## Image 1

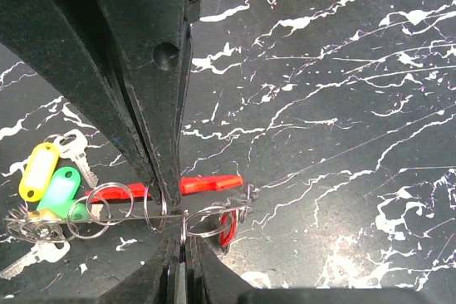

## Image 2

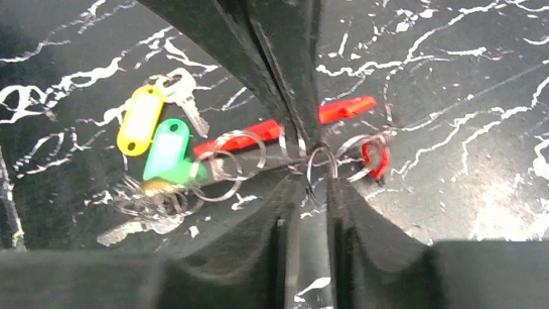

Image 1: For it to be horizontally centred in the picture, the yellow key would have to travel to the right.
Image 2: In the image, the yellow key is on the left.
